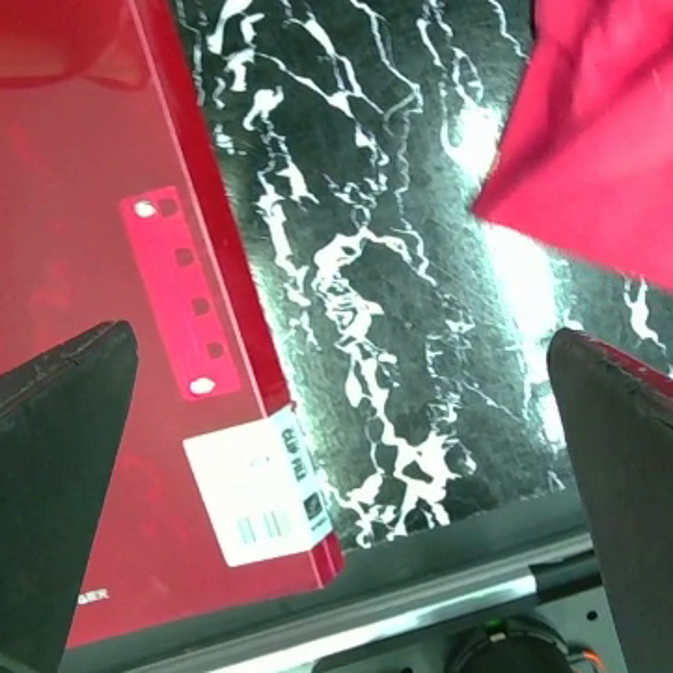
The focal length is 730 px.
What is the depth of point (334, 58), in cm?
33.4
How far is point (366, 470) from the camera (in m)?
0.36
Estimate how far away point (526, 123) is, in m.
0.34
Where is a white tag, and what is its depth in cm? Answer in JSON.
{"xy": [256, 472], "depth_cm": 34.8}
